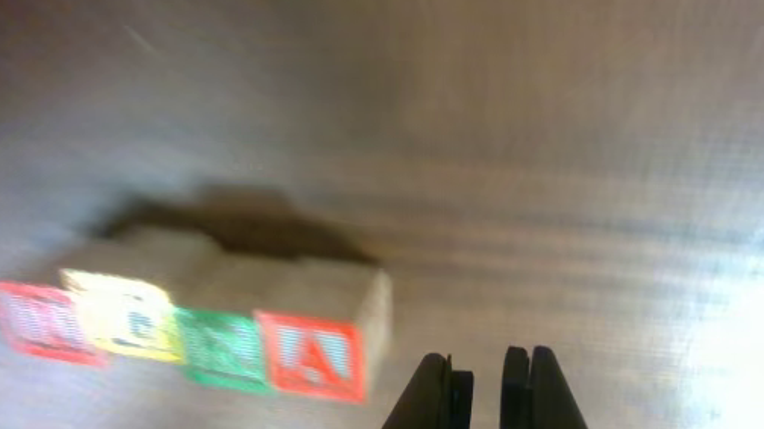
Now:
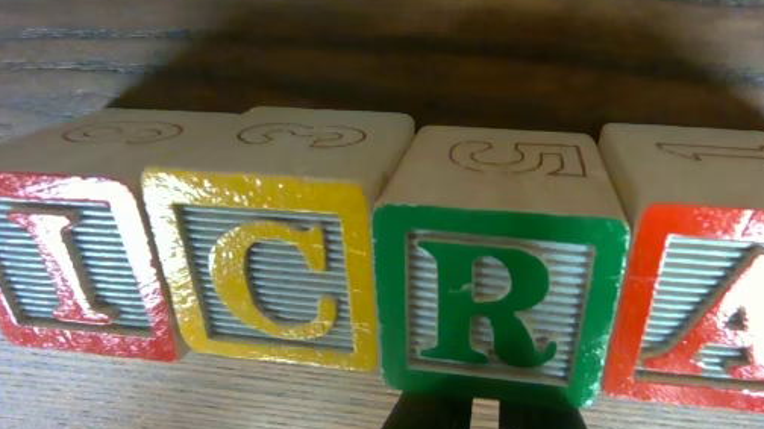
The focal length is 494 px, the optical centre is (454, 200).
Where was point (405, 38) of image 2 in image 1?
[175, 202]
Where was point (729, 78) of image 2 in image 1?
[326, 223]
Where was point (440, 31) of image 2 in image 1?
[190, 200]
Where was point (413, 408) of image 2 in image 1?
on the gripper
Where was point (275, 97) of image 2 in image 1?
[121, 227]
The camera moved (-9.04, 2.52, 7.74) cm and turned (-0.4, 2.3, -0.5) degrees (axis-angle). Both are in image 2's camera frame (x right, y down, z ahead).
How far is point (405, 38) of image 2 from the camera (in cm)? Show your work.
In image 1: (175, 202)
Lens distortion: small
Without the rotation = (175, 202) rotated by (0.4, -2.3, 0.5) degrees = (148, 196)
Parallax in x = 148 - 405 = -257 px
Pixels from centre = 148 - 454 = -306 px
Depth = (focal length · move right - pixels from centre · move ahead) / parallax = (494 · (-9.04) - (-306) · 7.74) / (-257) = (-4465.76 - (-2368.44)) / (-257) = -2097.32 / (-257) = 8.2 cm
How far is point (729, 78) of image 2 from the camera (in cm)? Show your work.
In image 1: (326, 223)
Lens distortion: small
Without the rotation = (326, 223) rotated by (0.4, -2.3, 0.5) degrees = (304, 219)
Parallax in x = 304 - 729 = -425 px
Pixels from centre = 304 - 454 = -150 px
Depth = (focal length · move right - pixels from centre · move ahead) / parallax = (494 · (-9.04) - (-150) · 7.74) / (-425) = (-4465.76 - (-1161)) / (-425) = -3304.76 / (-425) = 7.8 cm
